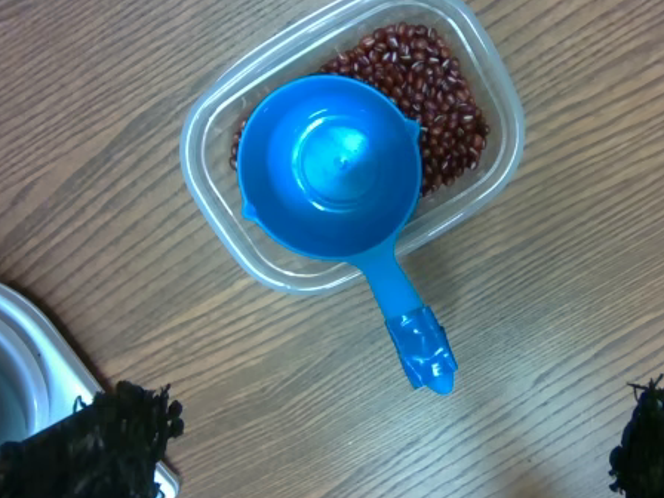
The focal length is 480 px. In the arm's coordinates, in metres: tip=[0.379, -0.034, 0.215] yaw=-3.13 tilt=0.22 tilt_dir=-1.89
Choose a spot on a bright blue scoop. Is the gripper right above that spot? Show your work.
Bright blue scoop: pixel (331, 156)
Where the gripper would land: (380, 243)
Error right in the image ≈ -0.026 m
Error up in the image ≈ 0.040 m
Image right, in the arm's axes = (cos(yaw), sin(yaw)) = (cos(-3.13), sin(-3.13)) = (-1.000, -0.012)
Image up, in the arm's axes = (-sin(yaw), cos(yaw)) = (0.012, -1.000)
Move = error right × image right + error up × image up = -0.026 × (-1.000, -0.012) + 0.040 × (0.012, -1.000) = (0.026, -0.040) m
Target = tip + move = (0.379, -0.034) + (0.026, -0.040) = (0.405, -0.074) m
Distance to move = √(0.026² + (-0.040)²) = 0.048 m
Lined up (within 0.02 m)? 0.048 ≥ 0.02, so no
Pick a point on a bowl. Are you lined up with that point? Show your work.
Bowl: pixel (409, 0)
Where the gripper would land: (380, 243)
Error right in the image ≈ 0.014 m
Error up in the image ≈ 0.113 m
Image right, in the arm's axes = (cos(yaw), sin(yaw)) = (cos(-3.13), sin(-3.13)) = (-1.000, -0.012)
Image up, in the arm's axes = (-sin(yaw), cos(yaw)) = (0.012, -1.000)
Move = error right × image right + error up × image up = 0.014 × (-1.000, -0.012) + 0.113 × (0.012, -1.000) = (-0.013, -0.113) m
Target = tip + move = (0.379, -0.034) + (-0.013, -0.113) = (0.366, -0.147) m
Distance to move = √((-0.013)² + (-0.113)²) = 0.114 m
Lined up (within 0.02 m)? 0.114 ≥ 0.02, so no
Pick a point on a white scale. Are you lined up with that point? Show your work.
White scale: pixel (70, 381)
Where the gripper would land: (380, 243)
Error right in the image ≈ -0.197 m
Error up in the image ≈ -0.102 m
Image right, in the arm's axes = (cos(yaw), sin(yaw)) = (cos(-3.13), sin(-3.13)) = (-1.000, -0.012)
Image up, in the arm's axes = (-sin(yaw), cos(yaw)) = (0.012, -1.000)
Move = error right × image right + error up × image up = -0.197 × (-1.000, -0.012) + (-0.102) × (0.012, -1.000) = (0.196, 0.104) m
Target = tip + move = (0.379, -0.034) + (0.196, 0.104) = (0.575, 0.070) m
Distance to move = √(0.196² + 0.104²) = 0.222 m
Lined up (within 0.02 m)? 0.222 ≥ 0.02, so no
